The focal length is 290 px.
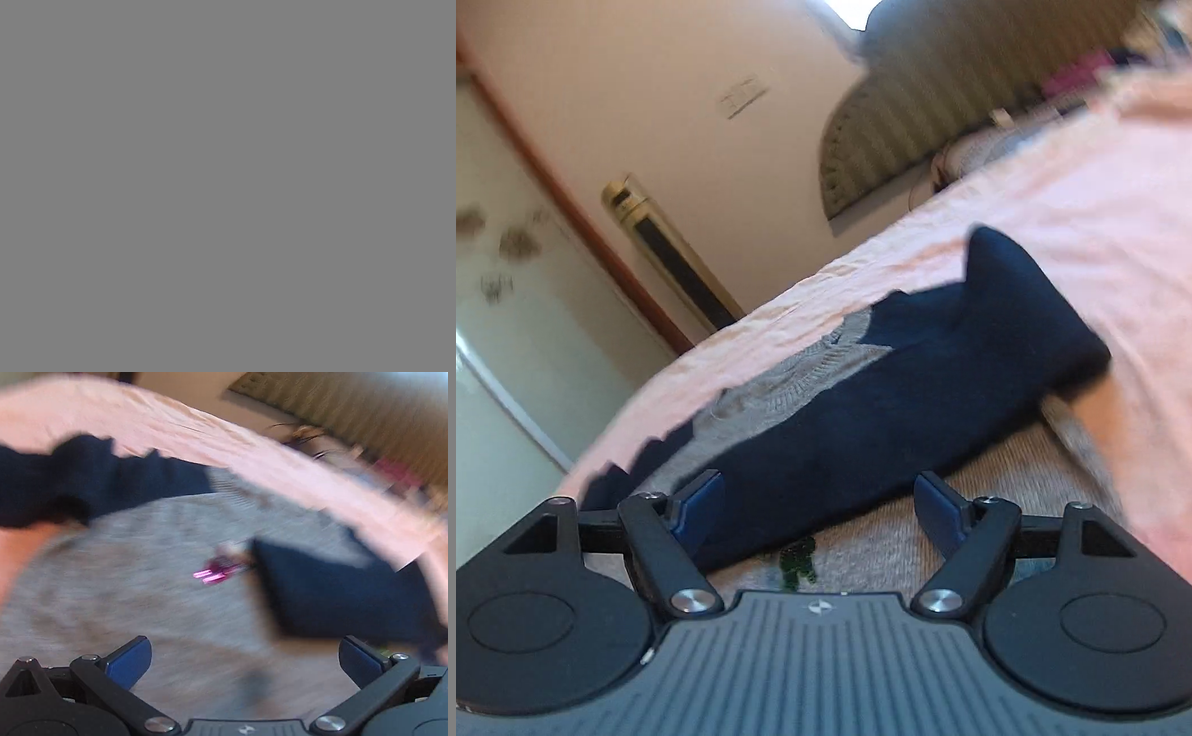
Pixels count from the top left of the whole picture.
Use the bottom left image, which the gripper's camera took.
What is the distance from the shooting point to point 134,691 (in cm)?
13.4

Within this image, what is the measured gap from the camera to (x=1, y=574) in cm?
14.7

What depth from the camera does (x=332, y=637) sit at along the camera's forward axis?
0.730 feet

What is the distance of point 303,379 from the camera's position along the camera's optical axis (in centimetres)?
111.7

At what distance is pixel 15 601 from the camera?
0.443 feet

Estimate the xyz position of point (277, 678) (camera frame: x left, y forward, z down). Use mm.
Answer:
(-34, 175, 81)

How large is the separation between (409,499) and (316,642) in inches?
46.68

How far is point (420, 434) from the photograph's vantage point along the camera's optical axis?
1.25 metres

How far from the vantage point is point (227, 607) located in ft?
0.68

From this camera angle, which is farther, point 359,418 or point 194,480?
point 359,418

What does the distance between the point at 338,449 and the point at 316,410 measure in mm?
290

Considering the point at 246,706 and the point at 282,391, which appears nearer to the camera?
the point at 246,706

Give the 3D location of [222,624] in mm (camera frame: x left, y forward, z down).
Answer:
(1, 191, 48)

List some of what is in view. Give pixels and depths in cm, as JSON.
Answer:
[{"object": "pink motif", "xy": [217, 574], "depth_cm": 22.8}, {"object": "pink bedsheet", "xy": [179, 427], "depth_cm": 45.2}, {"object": "grey sweater", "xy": [141, 606], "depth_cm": 17.5}]

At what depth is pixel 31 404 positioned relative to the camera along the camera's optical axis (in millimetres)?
321

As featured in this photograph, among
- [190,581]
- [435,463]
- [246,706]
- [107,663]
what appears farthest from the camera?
[435,463]

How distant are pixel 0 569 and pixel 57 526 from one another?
5.6 centimetres

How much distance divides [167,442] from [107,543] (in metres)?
0.24
